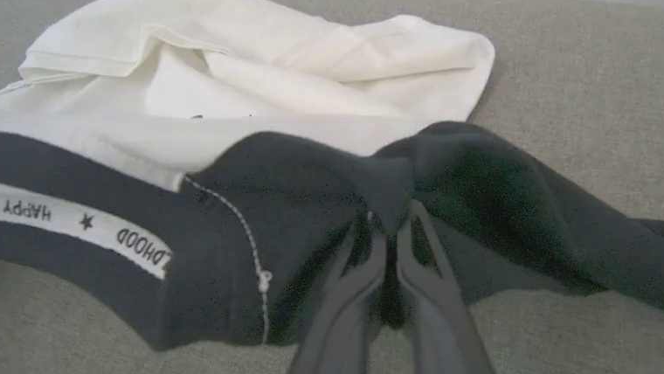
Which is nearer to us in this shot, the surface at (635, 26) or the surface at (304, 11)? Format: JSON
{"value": "surface at (635, 26)"}
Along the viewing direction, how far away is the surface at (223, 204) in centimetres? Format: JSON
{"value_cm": 11.5}
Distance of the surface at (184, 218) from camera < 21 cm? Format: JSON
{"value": true}
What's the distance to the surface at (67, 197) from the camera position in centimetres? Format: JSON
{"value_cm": 12.5}
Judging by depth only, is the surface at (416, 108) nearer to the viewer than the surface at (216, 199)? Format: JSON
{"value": false}
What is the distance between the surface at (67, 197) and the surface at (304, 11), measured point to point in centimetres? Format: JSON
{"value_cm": 25.2}
